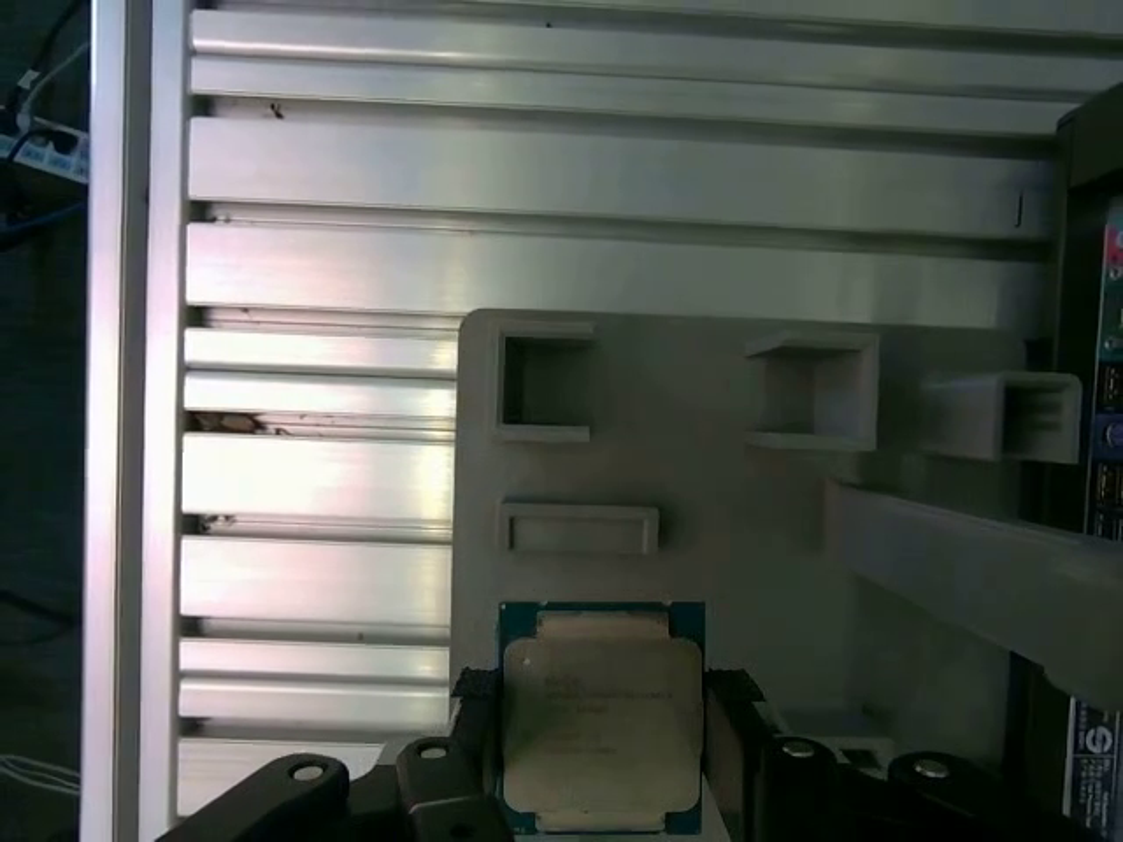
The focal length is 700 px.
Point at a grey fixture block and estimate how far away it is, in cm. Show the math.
Location: (816, 372)
Edge pixels: (812, 330), (812, 448)
Size in the image = 448 − 330 = 118 px
Physical size ≈ 3.9 cm
Distance from the camera = focal length × physical size / size in the image = 700 × 3.9 / 118 = 23.1 cm
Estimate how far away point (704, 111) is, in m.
0.263
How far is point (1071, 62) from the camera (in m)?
0.266
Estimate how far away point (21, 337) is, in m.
1.045
